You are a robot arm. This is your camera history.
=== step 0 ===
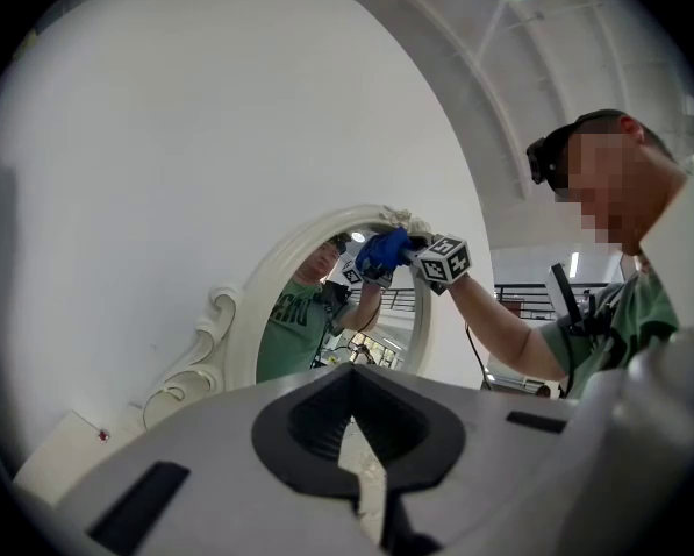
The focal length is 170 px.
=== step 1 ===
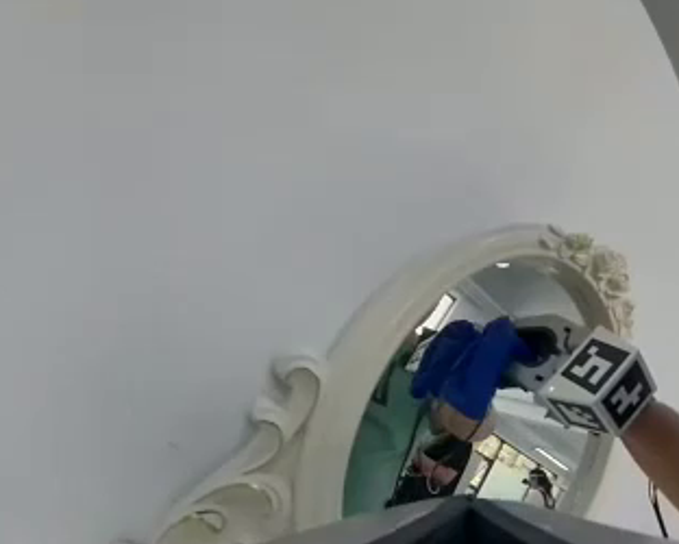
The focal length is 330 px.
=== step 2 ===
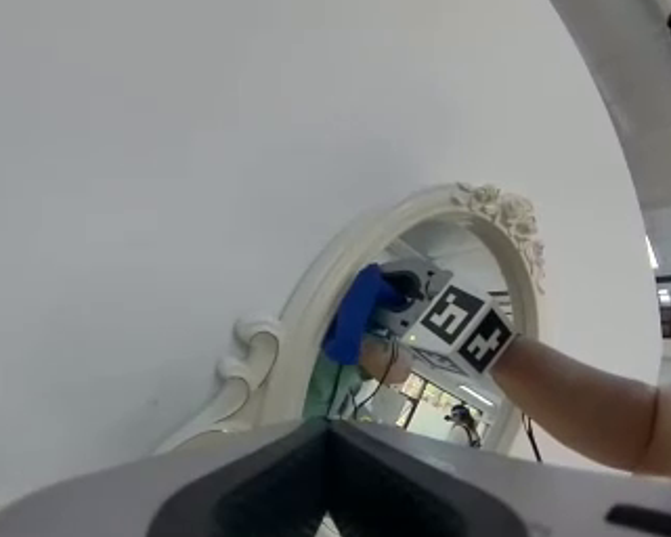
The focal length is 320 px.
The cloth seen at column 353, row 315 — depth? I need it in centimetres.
37.7 centimetres
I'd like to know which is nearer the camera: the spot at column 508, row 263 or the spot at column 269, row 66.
the spot at column 269, row 66
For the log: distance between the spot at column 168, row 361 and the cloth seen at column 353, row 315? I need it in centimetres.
22.7 centimetres
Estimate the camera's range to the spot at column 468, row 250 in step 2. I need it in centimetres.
57.1 centimetres
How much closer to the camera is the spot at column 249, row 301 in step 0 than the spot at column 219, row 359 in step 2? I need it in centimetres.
11.6 centimetres
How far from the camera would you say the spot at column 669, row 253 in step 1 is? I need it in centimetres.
57.1 centimetres
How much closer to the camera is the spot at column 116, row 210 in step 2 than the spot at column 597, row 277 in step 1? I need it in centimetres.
9.6 centimetres
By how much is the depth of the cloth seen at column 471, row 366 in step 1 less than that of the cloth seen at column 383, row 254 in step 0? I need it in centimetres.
7.7 centimetres
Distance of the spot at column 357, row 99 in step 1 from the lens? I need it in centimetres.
41.7 centimetres
